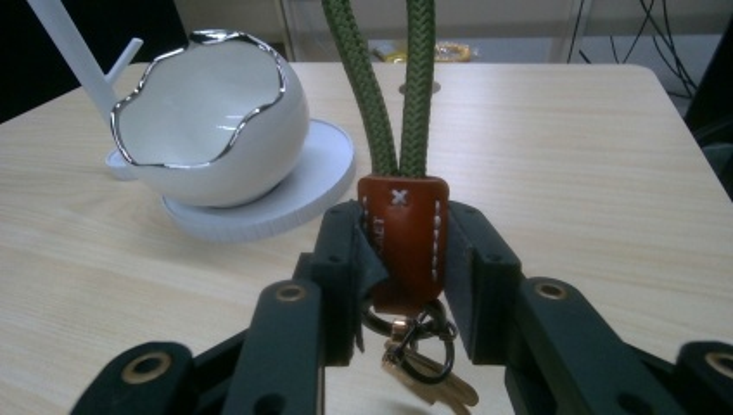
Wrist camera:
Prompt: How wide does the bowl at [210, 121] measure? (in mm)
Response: It's about 123 millimetres across.

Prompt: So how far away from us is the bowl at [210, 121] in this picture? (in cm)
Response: The depth is 31.3 centimetres.

